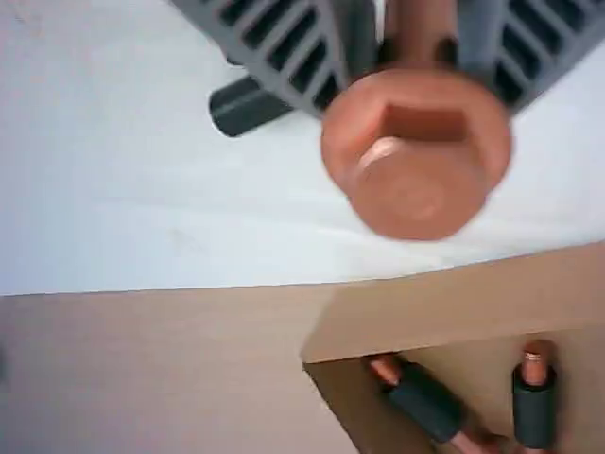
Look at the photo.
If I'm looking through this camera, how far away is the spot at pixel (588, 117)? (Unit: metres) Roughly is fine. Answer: 0.19
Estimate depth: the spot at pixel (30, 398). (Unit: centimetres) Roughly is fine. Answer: 23
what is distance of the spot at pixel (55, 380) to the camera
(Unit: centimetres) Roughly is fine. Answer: 24
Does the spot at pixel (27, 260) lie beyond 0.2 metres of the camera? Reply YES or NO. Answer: YES.
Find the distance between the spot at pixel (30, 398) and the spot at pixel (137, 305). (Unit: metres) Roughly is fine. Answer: 0.08
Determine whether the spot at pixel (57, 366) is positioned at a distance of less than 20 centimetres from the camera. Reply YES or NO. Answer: NO.
